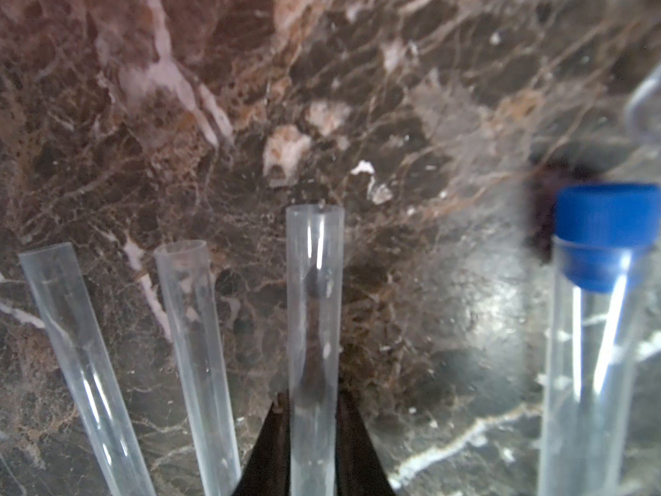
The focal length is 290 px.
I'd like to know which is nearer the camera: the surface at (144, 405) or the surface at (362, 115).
the surface at (362, 115)

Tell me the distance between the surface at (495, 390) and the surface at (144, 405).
approx. 0.133 m

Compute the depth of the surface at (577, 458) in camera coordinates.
approx. 0.088 m

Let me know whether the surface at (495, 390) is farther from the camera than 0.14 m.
nope

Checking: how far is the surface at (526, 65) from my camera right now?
approx. 0.067 m

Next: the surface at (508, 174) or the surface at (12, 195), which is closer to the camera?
the surface at (508, 174)

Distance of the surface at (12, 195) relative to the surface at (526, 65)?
approx. 0.173 m

